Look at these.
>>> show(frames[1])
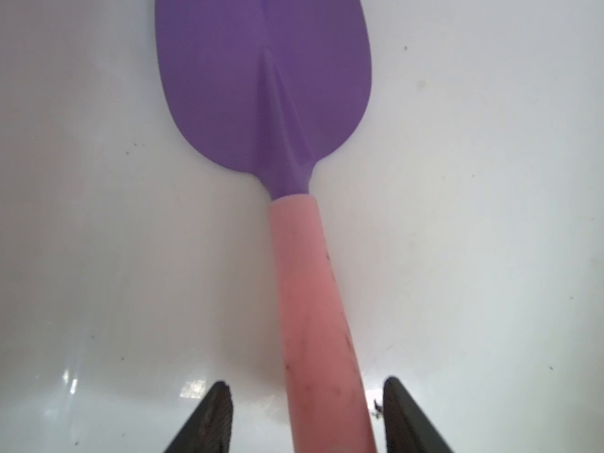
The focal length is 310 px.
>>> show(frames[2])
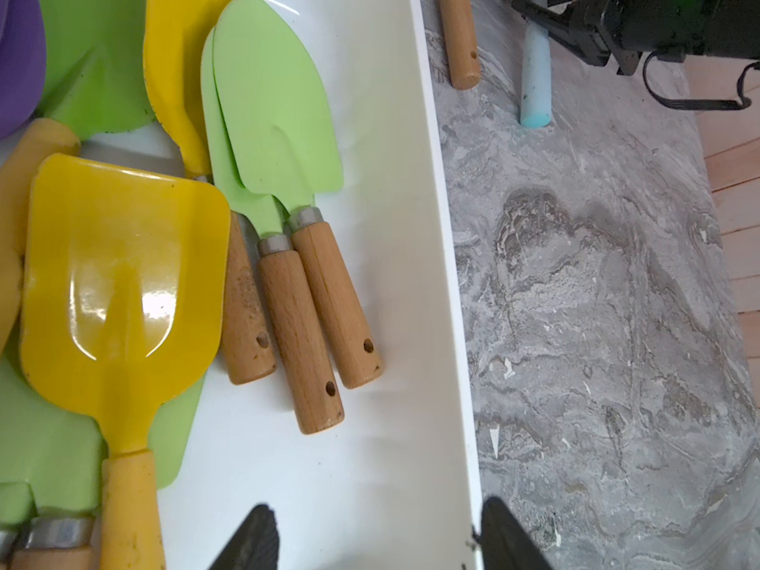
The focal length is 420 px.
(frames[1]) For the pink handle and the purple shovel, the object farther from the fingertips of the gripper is the purple shovel.
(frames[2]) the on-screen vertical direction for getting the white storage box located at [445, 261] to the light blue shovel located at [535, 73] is up
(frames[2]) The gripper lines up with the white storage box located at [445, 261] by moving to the right.
